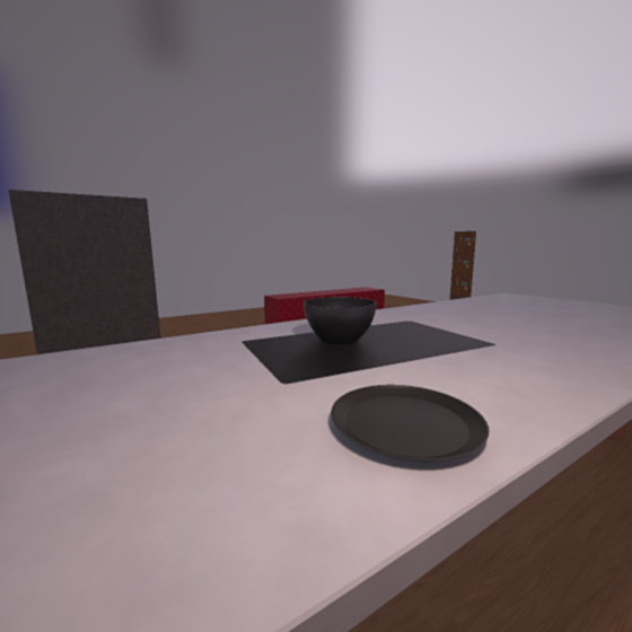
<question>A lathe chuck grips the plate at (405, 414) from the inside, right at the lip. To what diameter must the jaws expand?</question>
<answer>142 mm</answer>
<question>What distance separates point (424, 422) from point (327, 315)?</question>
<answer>274 mm</answer>
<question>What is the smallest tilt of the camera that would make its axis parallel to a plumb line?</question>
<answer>79°</answer>
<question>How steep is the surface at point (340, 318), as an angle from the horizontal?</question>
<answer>78°</answer>
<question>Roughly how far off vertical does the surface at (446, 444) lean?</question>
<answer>90°</answer>
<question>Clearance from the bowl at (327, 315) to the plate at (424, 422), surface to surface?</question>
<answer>183 mm</answer>
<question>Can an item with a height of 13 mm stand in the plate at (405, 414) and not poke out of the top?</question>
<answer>nope</answer>
